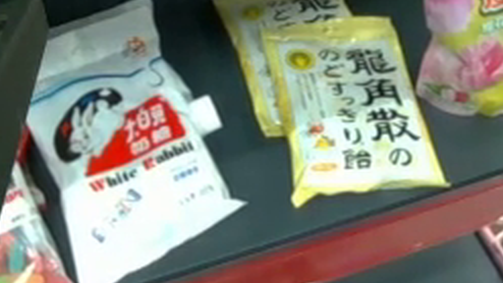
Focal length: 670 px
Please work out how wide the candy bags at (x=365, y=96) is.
12.5 centimetres
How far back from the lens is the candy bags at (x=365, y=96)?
60.3 centimetres
